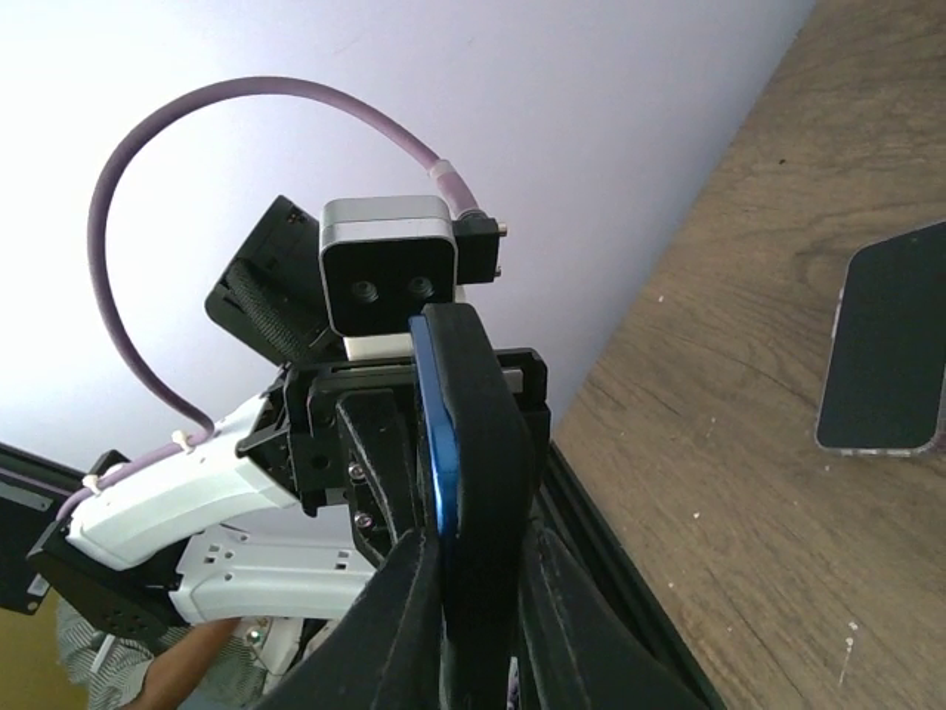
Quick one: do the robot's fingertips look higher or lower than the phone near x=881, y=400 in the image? In the image, the robot's fingertips appear lower than the phone near x=881, y=400.
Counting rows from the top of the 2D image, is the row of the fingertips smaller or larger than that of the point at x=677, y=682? The row number is smaller for the fingertips.
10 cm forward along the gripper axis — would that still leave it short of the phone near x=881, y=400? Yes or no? Yes
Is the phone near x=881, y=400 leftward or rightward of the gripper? Should be right.
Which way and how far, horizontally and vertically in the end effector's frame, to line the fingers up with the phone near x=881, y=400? You'd move 23.5 cm right and 9.3 cm down.
